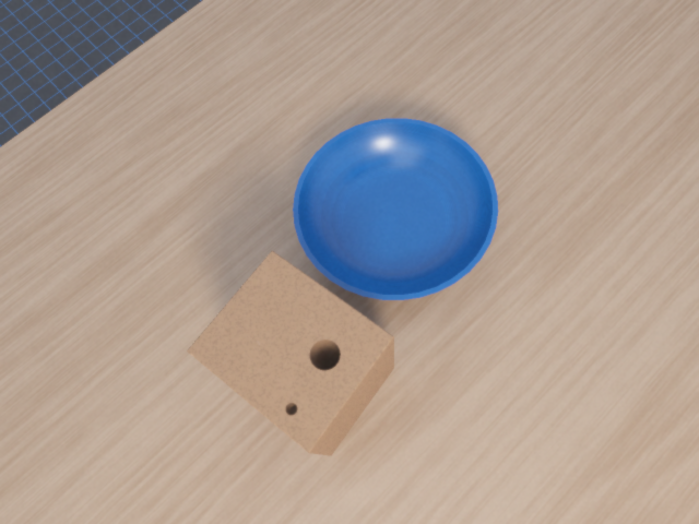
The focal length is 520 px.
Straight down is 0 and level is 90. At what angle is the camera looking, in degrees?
22°
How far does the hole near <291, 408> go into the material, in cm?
1cm
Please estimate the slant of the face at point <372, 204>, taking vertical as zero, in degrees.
90°
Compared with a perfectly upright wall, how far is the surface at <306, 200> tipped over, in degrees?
36°
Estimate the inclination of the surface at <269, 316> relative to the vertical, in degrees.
90°
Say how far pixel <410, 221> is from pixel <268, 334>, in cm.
13cm
